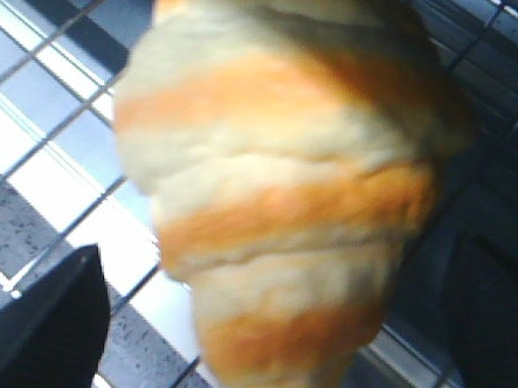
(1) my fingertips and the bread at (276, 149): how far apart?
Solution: Roughly 0.029 m.
